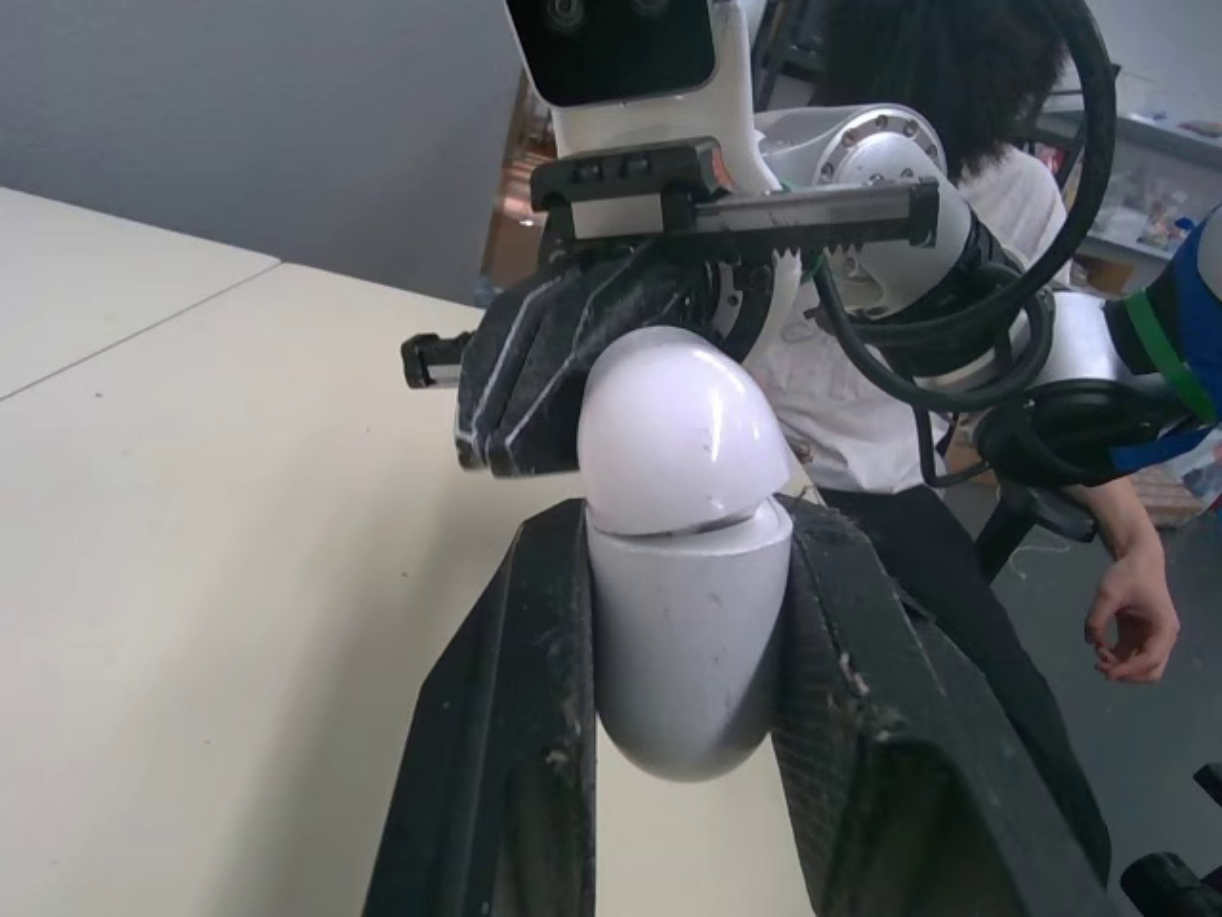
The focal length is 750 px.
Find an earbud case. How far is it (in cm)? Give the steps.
Location: (686, 575)
Edge pixels: (590, 561), (790, 545)
Span in the image = sqrt((790 - 590)^2 + (561 - 545)^2) = 201 px
True span: about 1.9 cm
Distance from the camera = focal length * true span / span in the image = 750 * 1.9 / 201 = 7.1 cm
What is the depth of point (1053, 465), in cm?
31.0
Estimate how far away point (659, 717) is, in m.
0.073
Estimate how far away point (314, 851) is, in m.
0.186
